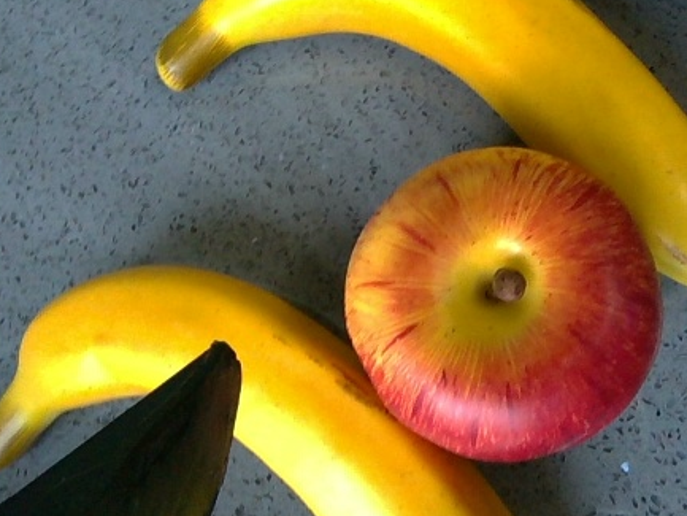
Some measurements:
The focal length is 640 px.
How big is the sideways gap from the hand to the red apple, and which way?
right by 0.7 cm
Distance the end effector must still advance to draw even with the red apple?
roughly 3.3 cm
